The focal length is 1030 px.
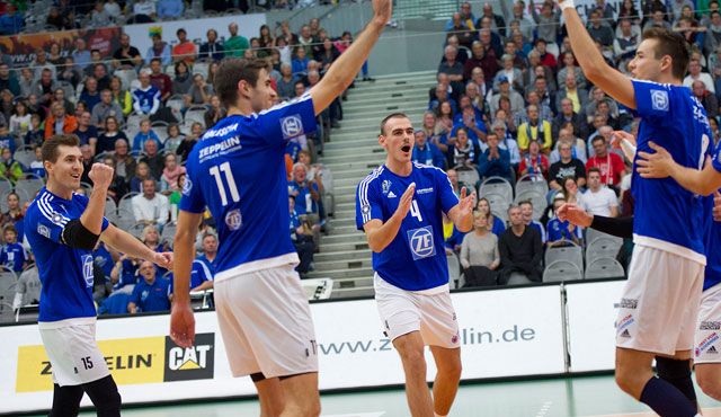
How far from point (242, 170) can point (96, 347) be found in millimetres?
2692

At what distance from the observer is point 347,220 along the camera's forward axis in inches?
788

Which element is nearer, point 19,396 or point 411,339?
point 411,339

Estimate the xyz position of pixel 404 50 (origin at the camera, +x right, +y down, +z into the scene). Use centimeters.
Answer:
(96, -341, 2222)

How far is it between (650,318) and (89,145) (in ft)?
56.6

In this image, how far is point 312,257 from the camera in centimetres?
1867

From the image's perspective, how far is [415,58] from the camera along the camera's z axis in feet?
73.3

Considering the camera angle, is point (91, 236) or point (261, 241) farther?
point (91, 236)

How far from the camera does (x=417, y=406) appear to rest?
8172 millimetres

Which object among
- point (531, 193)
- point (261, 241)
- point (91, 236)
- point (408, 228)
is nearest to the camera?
point (261, 241)

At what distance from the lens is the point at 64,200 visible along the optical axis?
313 inches

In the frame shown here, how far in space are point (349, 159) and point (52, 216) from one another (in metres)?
14.4

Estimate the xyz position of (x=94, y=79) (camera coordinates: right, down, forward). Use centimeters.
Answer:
(-603, -292, 2333)

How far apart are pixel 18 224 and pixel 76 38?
627cm

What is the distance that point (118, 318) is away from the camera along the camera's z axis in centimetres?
1452

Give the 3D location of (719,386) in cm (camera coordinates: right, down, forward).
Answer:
(257, 127, 737)

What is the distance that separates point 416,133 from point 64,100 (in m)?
8.59

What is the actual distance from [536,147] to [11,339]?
950cm

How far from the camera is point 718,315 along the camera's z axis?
7285 millimetres

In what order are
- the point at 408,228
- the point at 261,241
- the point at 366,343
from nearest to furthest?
1. the point at 261,241
2. the point at 408,228
3. the point at 366,343

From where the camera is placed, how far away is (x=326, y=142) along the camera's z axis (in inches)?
885

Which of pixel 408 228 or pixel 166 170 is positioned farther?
pixel 166 170

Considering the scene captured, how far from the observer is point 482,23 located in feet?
70.7
